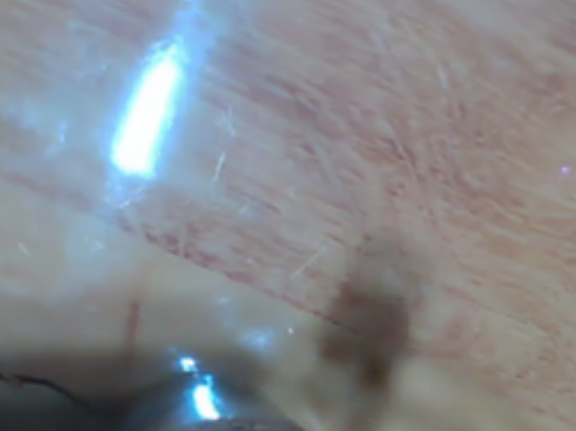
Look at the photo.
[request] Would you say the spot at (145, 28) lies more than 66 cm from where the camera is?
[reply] No
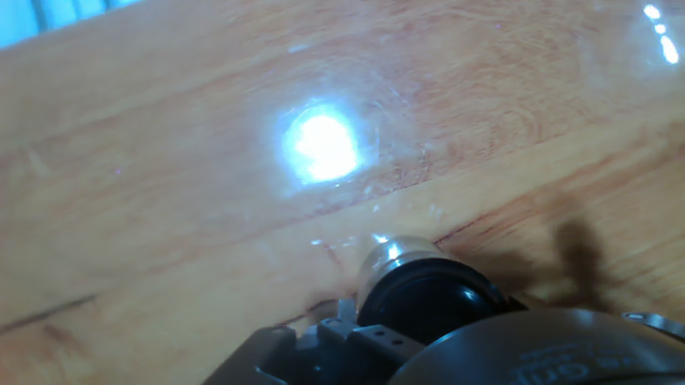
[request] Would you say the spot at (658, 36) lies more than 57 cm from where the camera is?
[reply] No
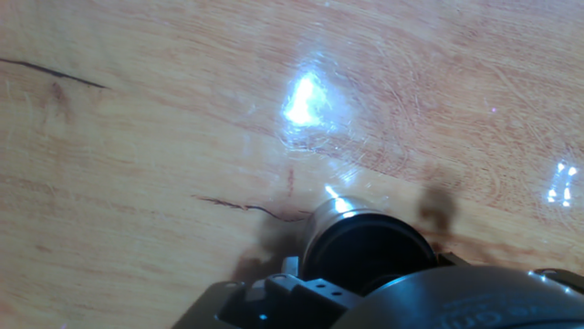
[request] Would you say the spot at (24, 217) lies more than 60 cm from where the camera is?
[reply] No
